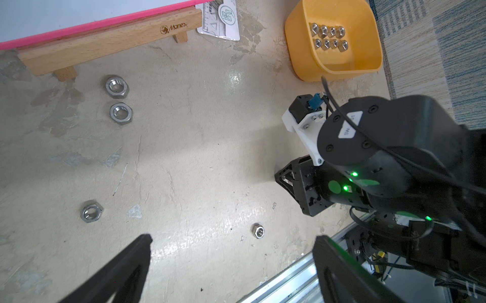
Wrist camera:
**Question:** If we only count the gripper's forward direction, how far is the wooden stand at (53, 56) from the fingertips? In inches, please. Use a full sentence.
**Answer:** The fingertips would come level with the wooden stand at (53, 56) after a forward move of 4.5 in.

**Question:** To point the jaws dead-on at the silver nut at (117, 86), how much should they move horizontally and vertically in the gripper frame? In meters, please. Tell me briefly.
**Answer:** The gripper should go 0.156 m left and 0.053 m up.

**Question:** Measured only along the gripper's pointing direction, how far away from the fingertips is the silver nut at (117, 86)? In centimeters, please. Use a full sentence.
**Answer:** Moving straight along its axis, the tool tip reaches the level of the silver nut at (117, 86) after 17.3 cm.

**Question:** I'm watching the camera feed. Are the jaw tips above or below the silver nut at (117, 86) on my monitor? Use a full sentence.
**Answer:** The jaw tips appear below the silver nut at (117, 86) in the picture.

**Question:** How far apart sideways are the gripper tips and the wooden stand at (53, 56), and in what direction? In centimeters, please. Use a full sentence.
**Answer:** The left/right displacement of the wooden stand at (53, 56) relative to the tool tip is 17.0 cm left.

